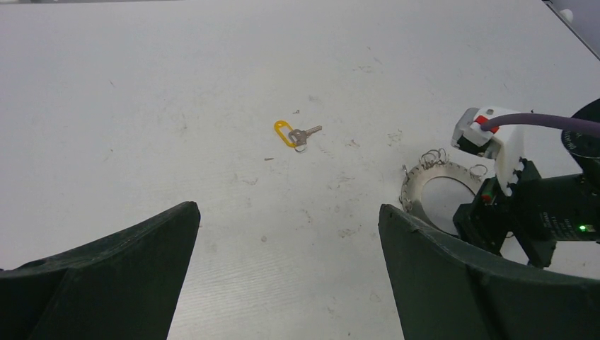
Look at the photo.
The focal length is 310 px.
Question: How far does the arm still need to advance before the fingertips are even with the silver key?
Answer: Approx. 239 millimeters

Question: Tell me the sideways offset of the silver key relative to the end effector.
Answer: Right: 3 millimeters

